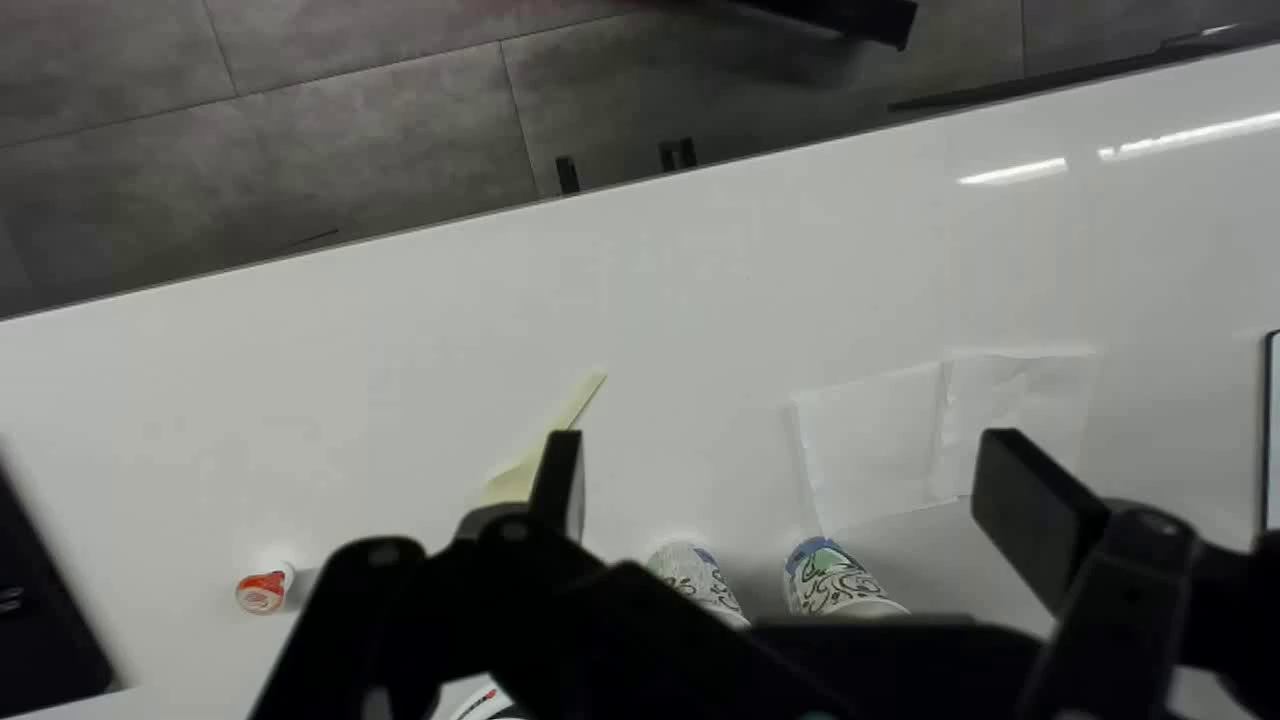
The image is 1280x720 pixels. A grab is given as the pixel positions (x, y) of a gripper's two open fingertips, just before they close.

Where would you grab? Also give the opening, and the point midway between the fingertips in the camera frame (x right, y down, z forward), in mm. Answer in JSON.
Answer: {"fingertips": [[264, 541], [285, 619]], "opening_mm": 69, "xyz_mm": [-286, 167, 568]}

